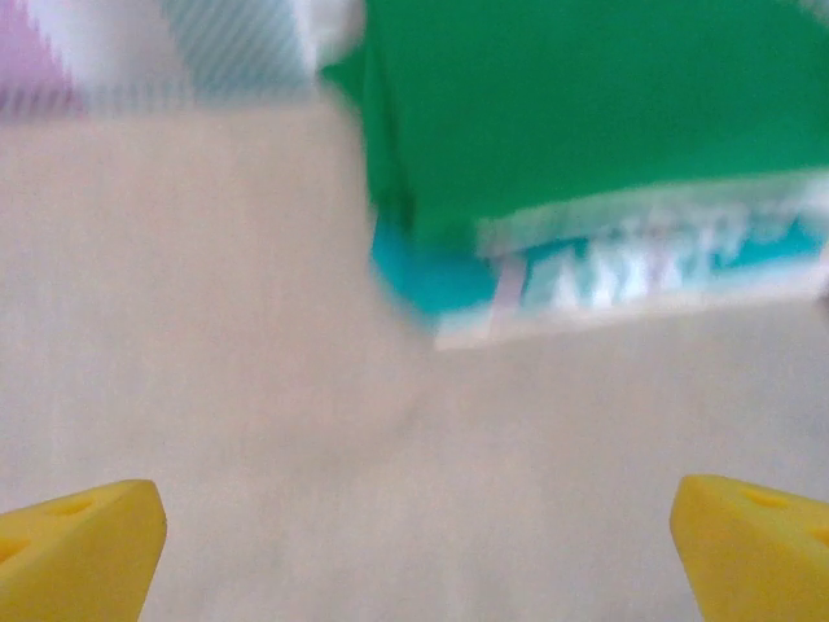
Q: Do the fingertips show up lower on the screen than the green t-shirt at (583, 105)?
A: yes
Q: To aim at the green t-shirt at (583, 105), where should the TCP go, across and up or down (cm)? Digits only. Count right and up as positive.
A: [8.9, 5.3]
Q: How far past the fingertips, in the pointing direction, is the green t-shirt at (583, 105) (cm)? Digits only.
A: 21.8
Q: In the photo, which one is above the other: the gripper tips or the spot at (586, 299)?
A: the spot at (586, 299)
